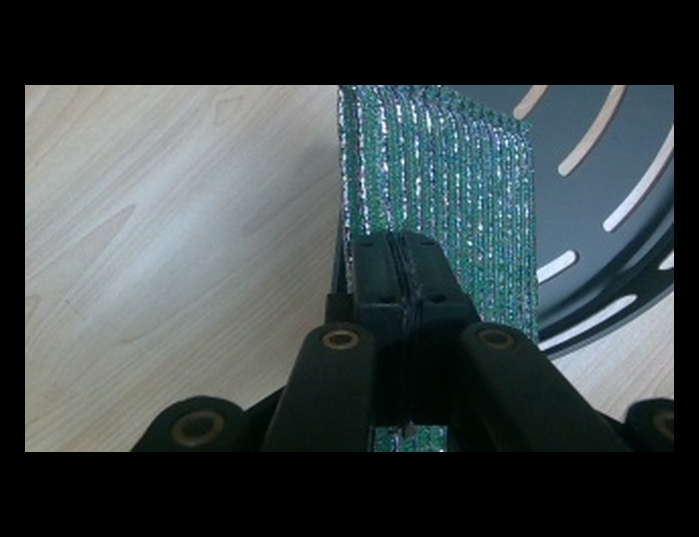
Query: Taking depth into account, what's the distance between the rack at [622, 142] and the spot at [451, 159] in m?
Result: roughly 0.153 meters
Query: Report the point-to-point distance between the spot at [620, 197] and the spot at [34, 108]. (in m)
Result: roughly 0.330 meters
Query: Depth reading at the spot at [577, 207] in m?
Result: roughly 0.242 meters
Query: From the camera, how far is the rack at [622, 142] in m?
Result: roughly 0.242 meters
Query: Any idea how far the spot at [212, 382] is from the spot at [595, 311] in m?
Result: roughly 0.210 meters
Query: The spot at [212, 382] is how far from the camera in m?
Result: roughly 0.242 meters
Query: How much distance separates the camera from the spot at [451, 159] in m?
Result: roughly 0.151 meters
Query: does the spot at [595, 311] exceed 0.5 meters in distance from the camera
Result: no
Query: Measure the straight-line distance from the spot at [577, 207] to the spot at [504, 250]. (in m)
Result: roughly 0.103 meters
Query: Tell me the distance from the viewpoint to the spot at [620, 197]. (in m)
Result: roughly 0.242 meters
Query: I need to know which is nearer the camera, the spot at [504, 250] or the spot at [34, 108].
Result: the spot at [504, 250]
